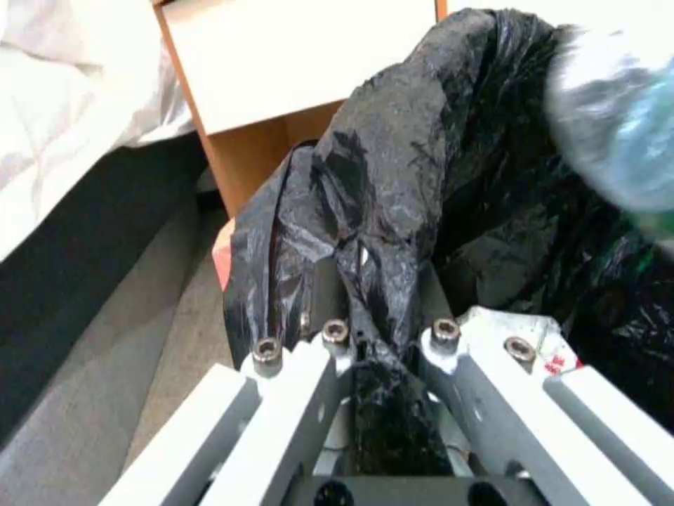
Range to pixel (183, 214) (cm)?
85.6cm
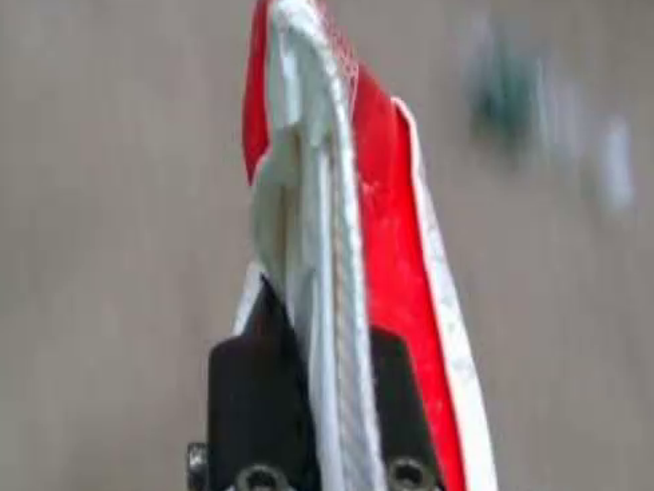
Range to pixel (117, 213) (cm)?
46.5cm
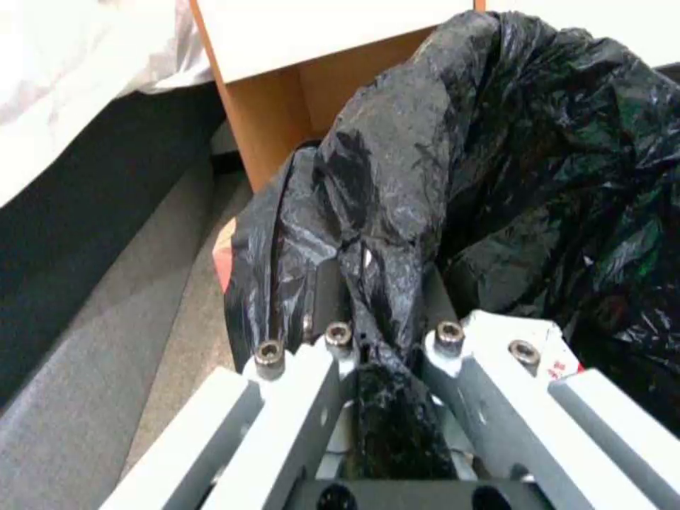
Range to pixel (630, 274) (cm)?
18.8cm
